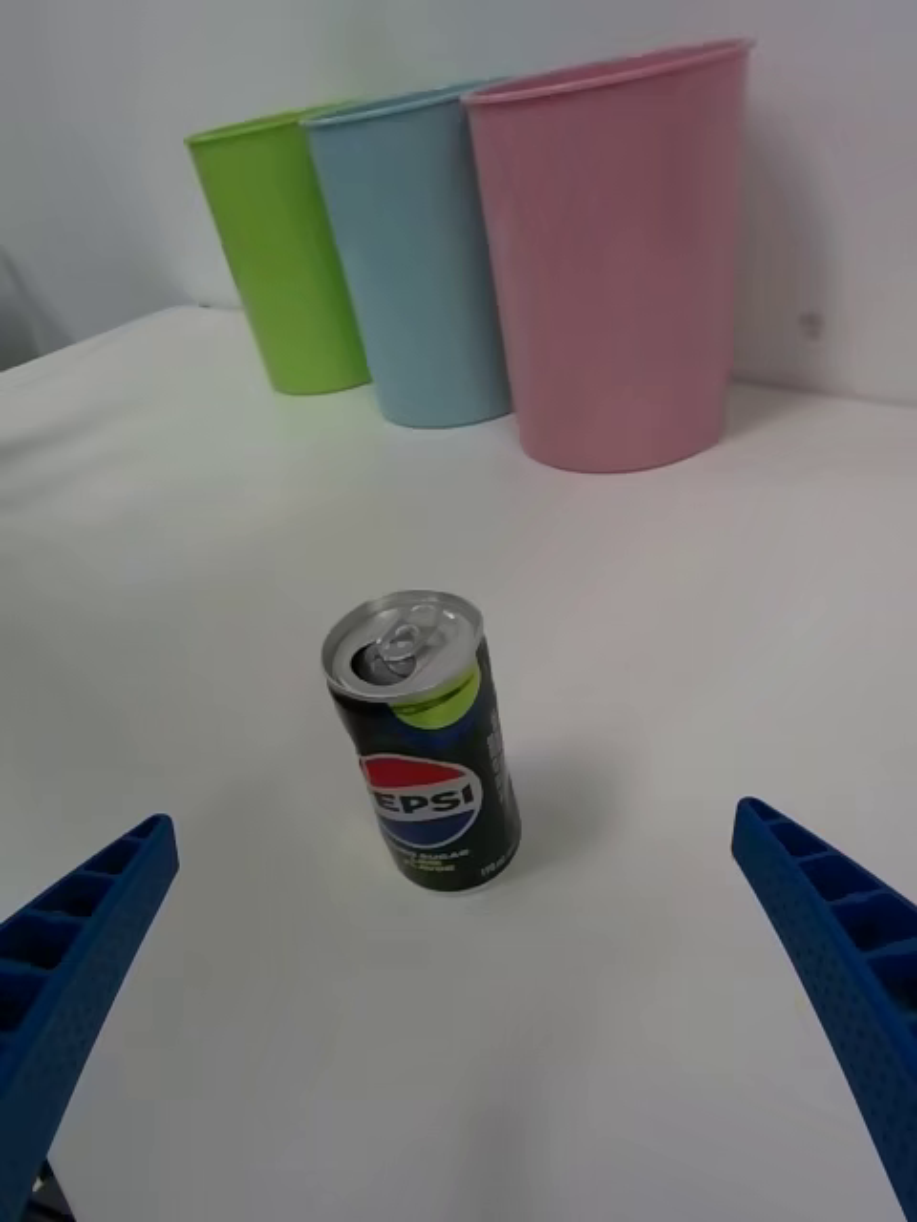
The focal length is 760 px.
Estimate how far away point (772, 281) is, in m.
0.531
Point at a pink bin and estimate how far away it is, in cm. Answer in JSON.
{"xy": [610, 260], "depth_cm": 42.1}
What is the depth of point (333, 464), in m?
0.589
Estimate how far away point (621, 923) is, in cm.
25.6
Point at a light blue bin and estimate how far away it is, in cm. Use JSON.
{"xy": [409, 260], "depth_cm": 53.0}
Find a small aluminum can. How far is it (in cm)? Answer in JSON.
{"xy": [428, 736], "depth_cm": 22.6}
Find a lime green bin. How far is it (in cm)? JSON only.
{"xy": [283, 249], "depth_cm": 63.9}
